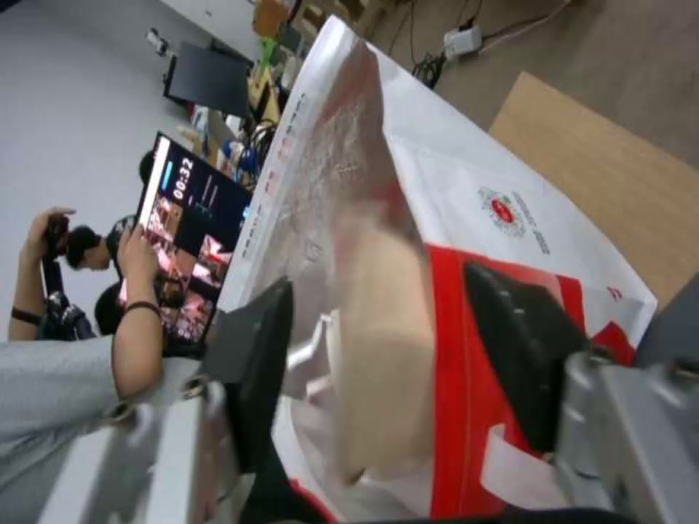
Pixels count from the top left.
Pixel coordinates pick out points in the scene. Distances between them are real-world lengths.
Input: Between the spot at pixel <557, 169> and the spot at pixel <622, 73>, how far is it?
Output: 98.8 centimeters
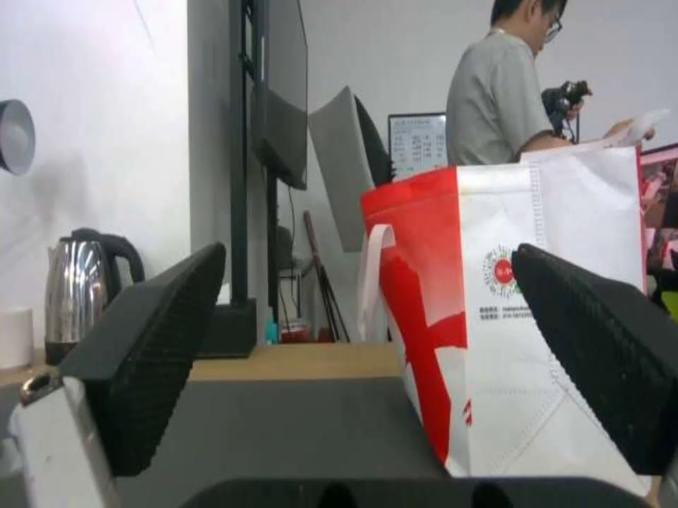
Input: Between the spot at pixel <421, 310> and the bag located at <431, 282>, how far is it?
Output: 2.8 centimeters
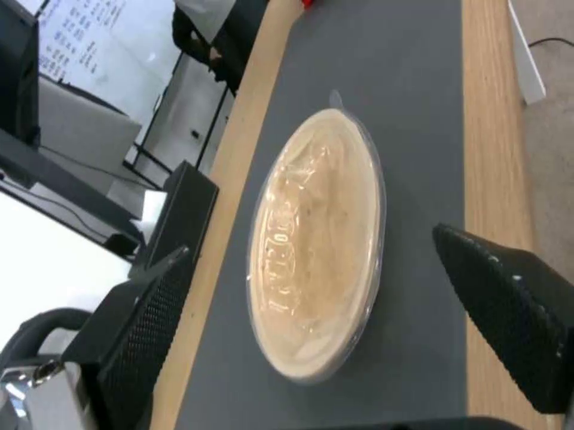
Input: Between the shallow beige round dish located at <316, 242> and the spot at pixel <506, 51>, how far is it?
Output: 20.9 centimeters
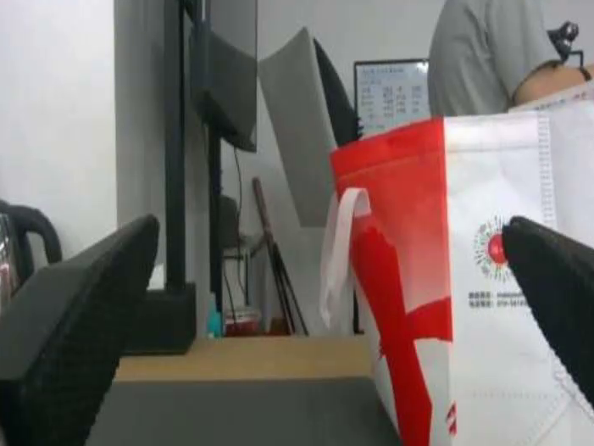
Input: Between the white takeout bag located at <494, 356> and the spot at pixel <497, 381>, how far is it?
Output: 1.7 centimeters
